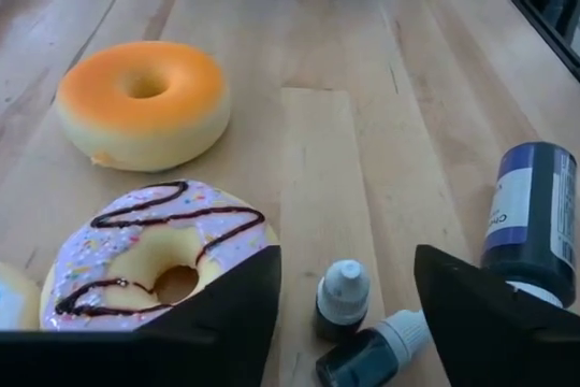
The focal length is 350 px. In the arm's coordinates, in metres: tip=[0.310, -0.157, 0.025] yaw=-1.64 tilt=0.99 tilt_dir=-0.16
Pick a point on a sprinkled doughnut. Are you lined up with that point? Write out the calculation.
Sprinkled doughnut: at (161, 258)
Where the gripper would land if it went straight down: (351, 257)
Error right in the image ≈ -0.065 m
Error up in the image ≈ 0.008 m
Image right, in the arm's axes = (cos(yaw), sin(yaw)) = (cos(-1.64), sin(-1.64)) = (-0.069, -0.998)
Image up, in the arm's axes = (-sin(yaw), cos(yaw)) = (0.998, -0.069)
Move = error right · image right + error up · image up = -0.065 · (-0.069, -0.998) + 0.008 · (0.998, -0.069) = (0.012, 0.064) m
Goal = tip + move = (0.310, -0.157) + (0.012, 0.064) = (0.322, -0.093) m
Distance to move = √(0.012² + 0.064²) = 0.065 m
Lined up (within 0.02 m)? 0.065 ≥ 0.02, so no
